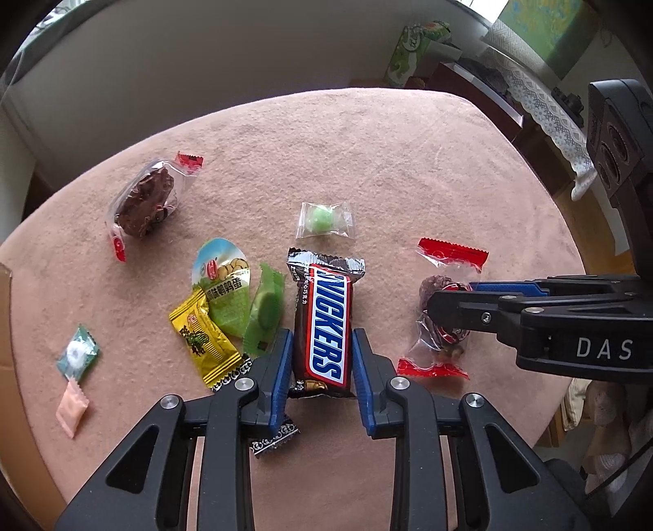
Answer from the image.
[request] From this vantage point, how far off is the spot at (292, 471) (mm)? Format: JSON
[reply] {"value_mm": 105}
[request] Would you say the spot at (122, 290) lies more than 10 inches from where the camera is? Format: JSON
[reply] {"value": false}
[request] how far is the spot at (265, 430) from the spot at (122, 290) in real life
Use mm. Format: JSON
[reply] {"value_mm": 126}
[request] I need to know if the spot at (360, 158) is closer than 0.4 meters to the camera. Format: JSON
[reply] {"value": true}
